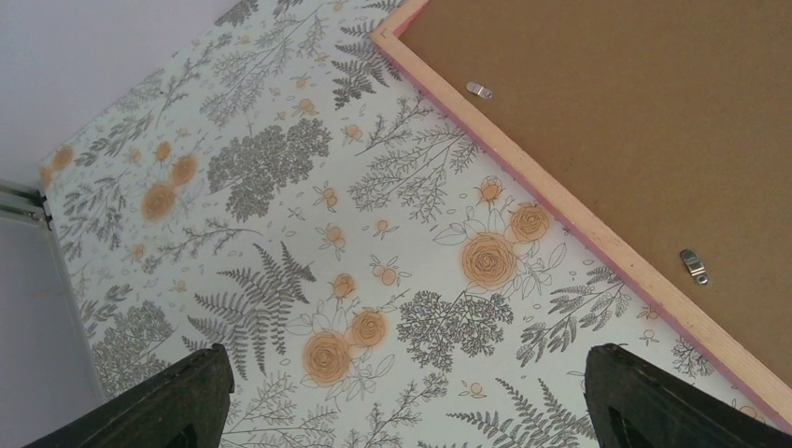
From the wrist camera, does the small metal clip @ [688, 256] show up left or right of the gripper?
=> right
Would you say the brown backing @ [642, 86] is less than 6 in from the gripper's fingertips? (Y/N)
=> N.
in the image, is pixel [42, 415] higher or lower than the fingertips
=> Pixel [42, 415] is lower in the image.
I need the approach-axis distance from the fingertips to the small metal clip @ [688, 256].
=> The small metal clip @ [688, 256] is 162 mm ahead.
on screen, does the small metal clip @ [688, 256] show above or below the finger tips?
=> The small metal clip @ [688, 256] appears above the finger tips in the picture.
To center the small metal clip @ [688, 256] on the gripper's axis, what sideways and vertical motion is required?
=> In the gripper's frame, pointing the fingers straight at the small metal clip @ [688, 256] calls for a shift of 189 mm right and 60 mm down.
